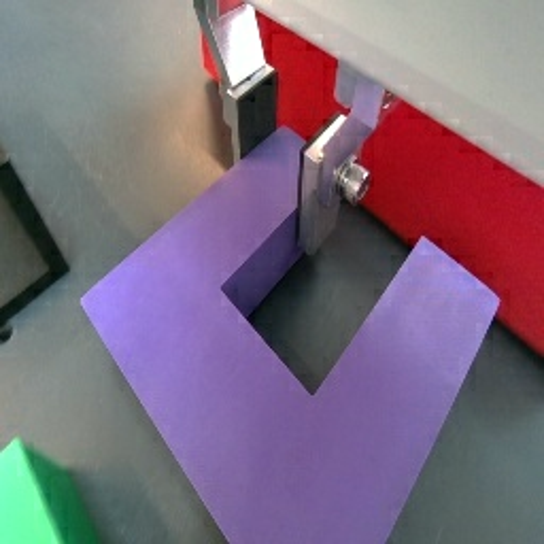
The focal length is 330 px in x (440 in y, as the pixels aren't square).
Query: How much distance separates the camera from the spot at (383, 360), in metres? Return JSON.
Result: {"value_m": 0.104}
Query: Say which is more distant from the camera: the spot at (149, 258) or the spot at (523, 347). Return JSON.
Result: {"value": "spot at (523, 347)"}
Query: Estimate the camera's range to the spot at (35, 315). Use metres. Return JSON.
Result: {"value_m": 0.136}
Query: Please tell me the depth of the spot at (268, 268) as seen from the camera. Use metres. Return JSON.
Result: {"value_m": 0.139}
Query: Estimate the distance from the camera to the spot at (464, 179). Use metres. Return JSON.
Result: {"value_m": 0.127}
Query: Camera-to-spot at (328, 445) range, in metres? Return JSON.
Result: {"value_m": 0.092}
